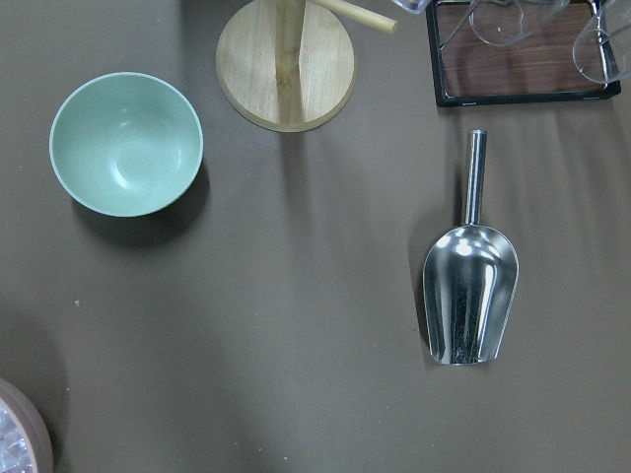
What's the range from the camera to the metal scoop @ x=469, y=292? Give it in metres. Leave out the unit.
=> 0.459
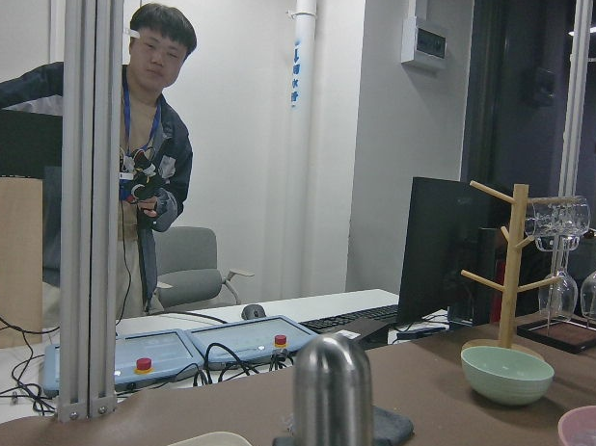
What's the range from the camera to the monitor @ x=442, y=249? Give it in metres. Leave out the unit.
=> 1.062
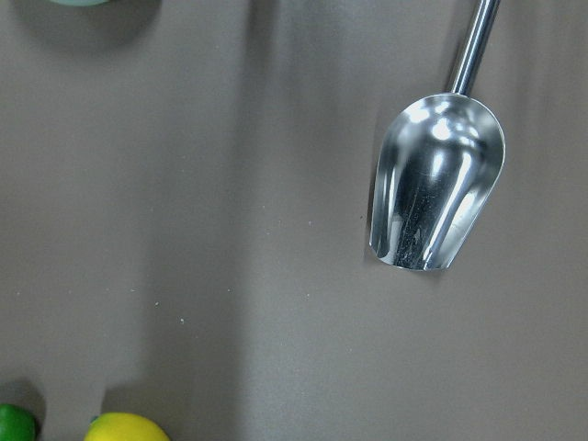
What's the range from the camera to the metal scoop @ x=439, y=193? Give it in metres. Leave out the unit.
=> 0.348
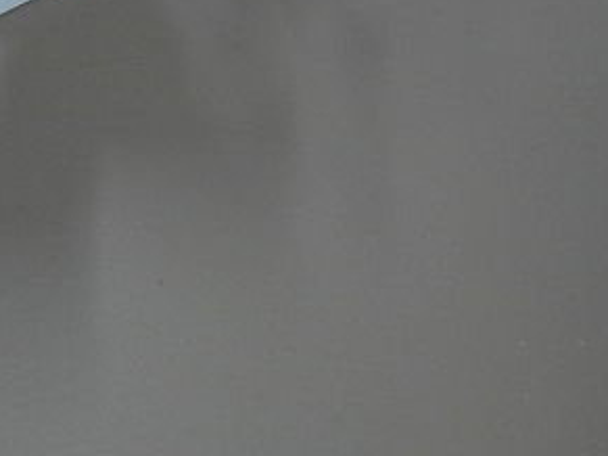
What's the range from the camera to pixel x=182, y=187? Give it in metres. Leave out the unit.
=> 0.403
